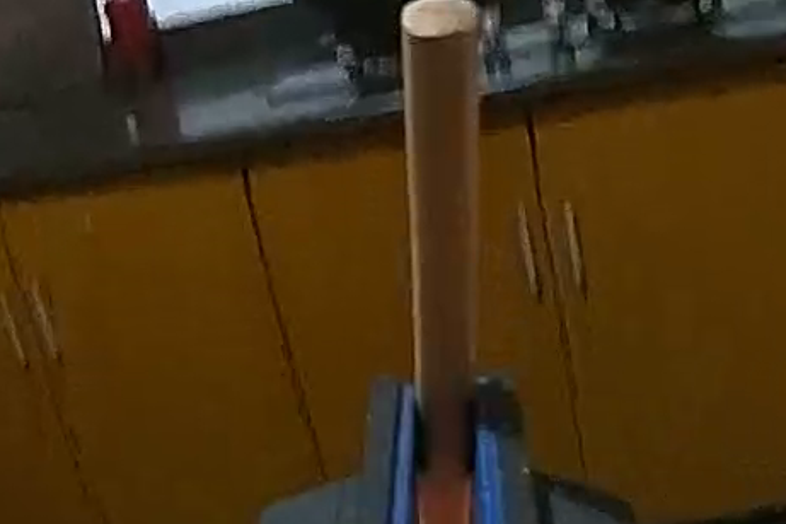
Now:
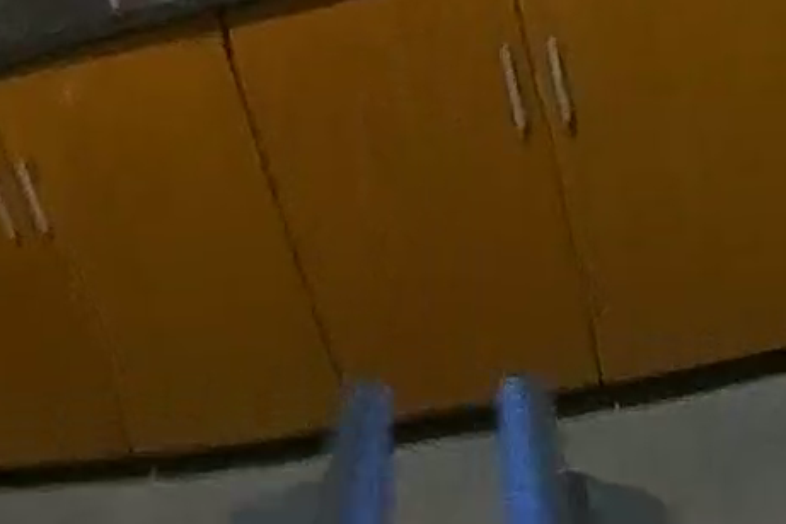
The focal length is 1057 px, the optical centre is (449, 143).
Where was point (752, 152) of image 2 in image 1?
[759, 318]
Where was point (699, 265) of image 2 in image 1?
[701, 425]
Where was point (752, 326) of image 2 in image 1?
[750, 486]
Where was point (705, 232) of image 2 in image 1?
[708, 394]
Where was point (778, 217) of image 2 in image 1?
[781, 381]
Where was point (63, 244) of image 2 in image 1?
[71, 369]
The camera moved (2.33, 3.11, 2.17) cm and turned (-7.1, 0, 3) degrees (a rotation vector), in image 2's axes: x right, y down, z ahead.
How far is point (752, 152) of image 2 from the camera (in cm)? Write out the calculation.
Same point in image 1: (759, 318)
Lens distortion: too large to triangulate
Depth ~ 139.0 cm
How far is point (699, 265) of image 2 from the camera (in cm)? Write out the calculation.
Same point in image 1: (701, 425)
Lens distortion: too large to triangulate
Depth ~ 146.3 cm
